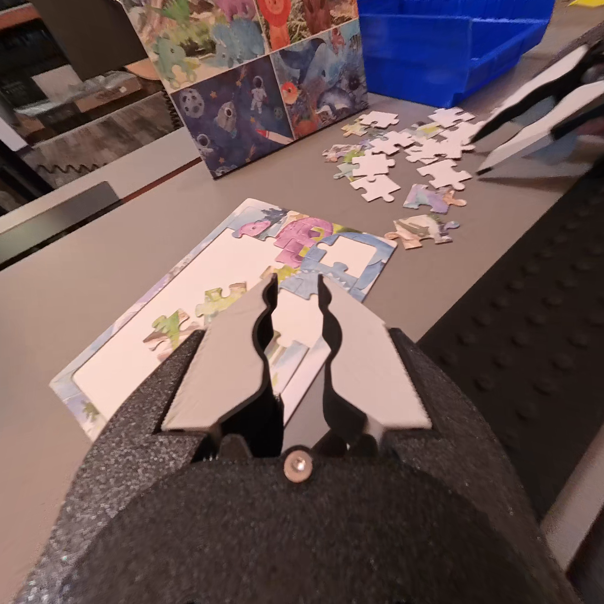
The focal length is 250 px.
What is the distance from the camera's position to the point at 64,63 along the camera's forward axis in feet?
9.509

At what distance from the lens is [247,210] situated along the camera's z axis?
13.52 inches

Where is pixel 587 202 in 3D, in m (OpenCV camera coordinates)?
(0.259, -0.090, 0.230)

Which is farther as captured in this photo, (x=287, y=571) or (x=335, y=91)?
(x=335, y=91)

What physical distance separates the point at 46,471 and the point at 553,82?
0.571 meters

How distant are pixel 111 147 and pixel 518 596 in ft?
10.839

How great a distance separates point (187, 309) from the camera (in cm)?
26.6

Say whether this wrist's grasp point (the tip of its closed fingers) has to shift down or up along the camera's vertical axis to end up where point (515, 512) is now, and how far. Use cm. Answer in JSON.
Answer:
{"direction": "down", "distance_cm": 5.5}

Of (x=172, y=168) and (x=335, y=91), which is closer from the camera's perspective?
(x=335, y=91)

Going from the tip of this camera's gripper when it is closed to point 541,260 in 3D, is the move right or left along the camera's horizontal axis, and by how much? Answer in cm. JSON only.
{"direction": "right", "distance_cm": 19.4}

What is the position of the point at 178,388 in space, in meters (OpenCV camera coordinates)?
(-0.035, 0.024, 0.072)

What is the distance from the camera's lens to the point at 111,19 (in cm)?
30.6

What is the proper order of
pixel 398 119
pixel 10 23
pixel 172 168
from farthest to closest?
pixel 10 23, pixel 172 168, pixel 398 119

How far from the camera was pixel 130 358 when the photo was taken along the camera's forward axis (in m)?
0.244

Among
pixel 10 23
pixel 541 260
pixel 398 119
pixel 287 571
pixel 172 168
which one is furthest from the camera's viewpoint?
pixel 10 23

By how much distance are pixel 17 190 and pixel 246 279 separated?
6.481 ft

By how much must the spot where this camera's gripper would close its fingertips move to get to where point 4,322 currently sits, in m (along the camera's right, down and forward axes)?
(-0.352, 0.039, 0.147)

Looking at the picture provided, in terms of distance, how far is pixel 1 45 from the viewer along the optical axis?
1001 mm

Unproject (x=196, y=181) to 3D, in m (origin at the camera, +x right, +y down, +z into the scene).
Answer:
(-0.169, -0.194, 0.408)

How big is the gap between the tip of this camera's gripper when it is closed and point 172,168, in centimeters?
43.3

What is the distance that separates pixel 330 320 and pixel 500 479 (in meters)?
0.067

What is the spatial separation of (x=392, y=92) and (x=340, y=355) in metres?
0.553

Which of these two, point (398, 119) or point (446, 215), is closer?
point (446, 215)

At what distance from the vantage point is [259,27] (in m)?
0.336

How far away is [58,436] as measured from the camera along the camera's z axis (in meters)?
0.213

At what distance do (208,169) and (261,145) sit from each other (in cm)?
9.3

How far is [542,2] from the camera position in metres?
0.385
